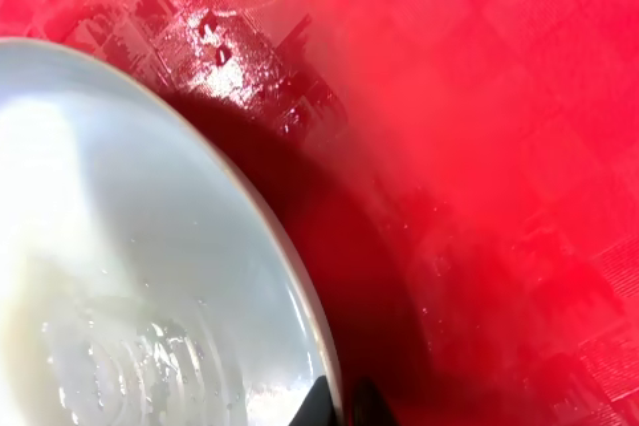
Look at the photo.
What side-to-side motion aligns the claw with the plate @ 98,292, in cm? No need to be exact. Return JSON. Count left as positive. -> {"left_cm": 7}
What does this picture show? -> A close-up of part of a shiny white dish on a red checked surface with wet patches, with dark gripper tips at the bottom edge.
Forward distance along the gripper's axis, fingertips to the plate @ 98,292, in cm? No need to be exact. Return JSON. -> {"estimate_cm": 3}
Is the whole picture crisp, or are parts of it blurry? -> parts are blurry
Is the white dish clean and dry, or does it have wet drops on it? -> wet with drops
